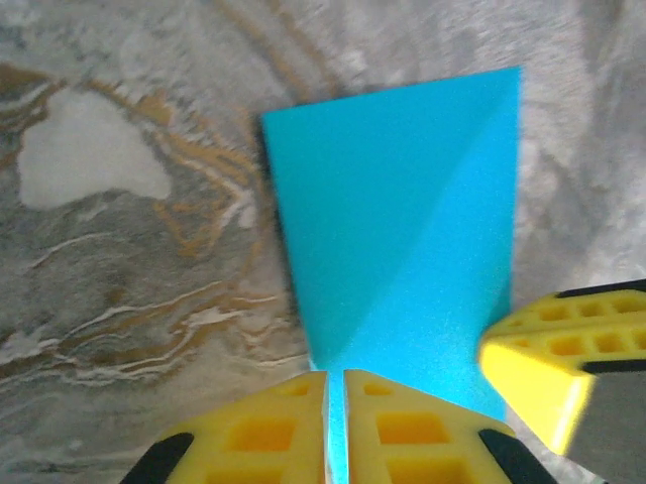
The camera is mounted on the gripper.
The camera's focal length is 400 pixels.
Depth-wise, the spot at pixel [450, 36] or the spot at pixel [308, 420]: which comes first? spot at pixel [308, 420]
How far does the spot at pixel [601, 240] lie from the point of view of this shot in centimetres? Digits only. 21.0
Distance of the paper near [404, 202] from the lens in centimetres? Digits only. 10.7
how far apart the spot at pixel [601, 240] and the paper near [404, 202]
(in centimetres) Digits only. 16.3
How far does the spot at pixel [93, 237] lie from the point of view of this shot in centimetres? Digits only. 6.5
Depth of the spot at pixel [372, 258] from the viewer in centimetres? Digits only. 10.5
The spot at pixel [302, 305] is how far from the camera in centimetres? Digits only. 9.5
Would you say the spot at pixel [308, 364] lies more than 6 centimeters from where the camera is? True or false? true
